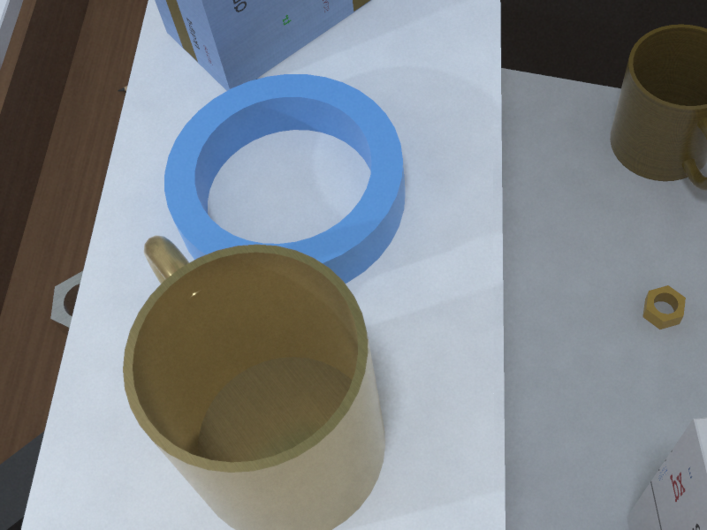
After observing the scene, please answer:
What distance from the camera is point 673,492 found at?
0.48 meters

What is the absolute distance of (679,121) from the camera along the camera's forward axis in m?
0.65

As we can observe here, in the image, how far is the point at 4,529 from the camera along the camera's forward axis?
419mm

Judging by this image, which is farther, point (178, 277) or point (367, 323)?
point (367, 323)

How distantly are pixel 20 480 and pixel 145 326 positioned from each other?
18.4 centimetres

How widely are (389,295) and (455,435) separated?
0.217 ft

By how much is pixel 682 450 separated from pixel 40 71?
408 millimetres

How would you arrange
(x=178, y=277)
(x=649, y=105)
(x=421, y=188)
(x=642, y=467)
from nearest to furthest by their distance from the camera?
1. (x=178, y=277)
2. (x=421, y=188)
3. (x=642, y=467)
4. (x=649, y=105)

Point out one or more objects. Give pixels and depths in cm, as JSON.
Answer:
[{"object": "nut", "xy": [667, 298], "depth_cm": 66.2}, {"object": "mug", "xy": [258, 384], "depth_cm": 36.7}]

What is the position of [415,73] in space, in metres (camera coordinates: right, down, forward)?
(0.030, -0.092, 0.443)

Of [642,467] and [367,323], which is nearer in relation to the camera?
[367,323]

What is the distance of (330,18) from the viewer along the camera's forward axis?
0.46 metres

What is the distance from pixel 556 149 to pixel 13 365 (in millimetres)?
453

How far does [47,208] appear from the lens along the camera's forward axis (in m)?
0.53

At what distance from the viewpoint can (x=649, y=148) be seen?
691mm

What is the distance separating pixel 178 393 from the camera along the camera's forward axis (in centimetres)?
33.1

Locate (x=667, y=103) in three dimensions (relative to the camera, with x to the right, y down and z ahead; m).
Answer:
(0.220, -0.113, 0.646)

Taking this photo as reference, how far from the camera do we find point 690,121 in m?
0.65
